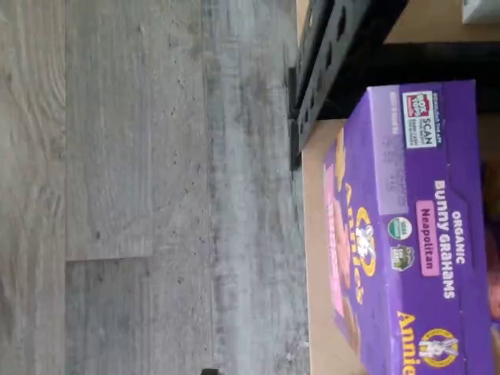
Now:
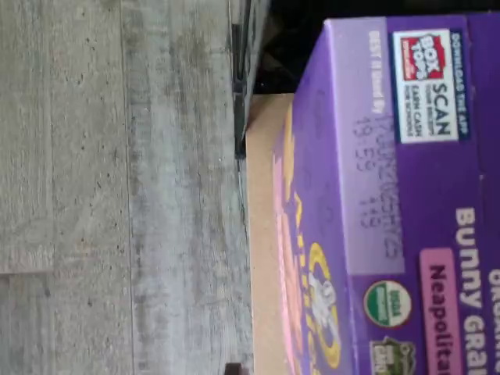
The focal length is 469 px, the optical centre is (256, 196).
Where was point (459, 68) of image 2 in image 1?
[437, 110]
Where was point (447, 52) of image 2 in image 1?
[430, 102]
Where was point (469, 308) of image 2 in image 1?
[442, 230]
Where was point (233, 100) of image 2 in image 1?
[289, 125]
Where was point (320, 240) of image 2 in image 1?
[364, 204]
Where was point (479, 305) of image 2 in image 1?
[447, 229]
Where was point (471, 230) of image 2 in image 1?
[443, 191]
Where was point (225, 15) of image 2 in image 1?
[282, 59]
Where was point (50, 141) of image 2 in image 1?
[150, 158]
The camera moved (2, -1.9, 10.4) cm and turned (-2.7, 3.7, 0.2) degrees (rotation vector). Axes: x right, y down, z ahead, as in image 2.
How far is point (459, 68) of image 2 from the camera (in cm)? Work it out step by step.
In image 1: (437, 110)
Lens distortion: small
With the camera's turn undone = (437, 110) rotated by (2.7, -3.7, -0.2) degrees = (404, 89)
Parallax in x = 404 - 459 = -55 px
Pixels from centre = 404 - 256 = 148 px
Depth = (focal length * move right - pixels from centre * move ahead) / parallax = (469 * 2 - 148 * 10.4) / (-55) = (938 - 1539.2) / (-55) = -601.2 / (-55) = 10.9 cm
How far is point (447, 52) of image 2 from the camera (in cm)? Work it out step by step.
In image 1: (430, 102)
Lens distortion: small
With the camera's turn undone = (430, 102) rotated by (2.7, -3.7, -0.2) degrees = (398, 81)
Parallax in x = 398 - 447 = -49 px
Pixels from centre = 398 - 256 = 142 px
Depth = (focal length * move right - pixels from centre * move ahead) / parallax = (469 * 2 - 142 * 10.4) / (-49) = (938 - 1476.8) / (-49) = -538.8 / (-49) = 11.0 cm
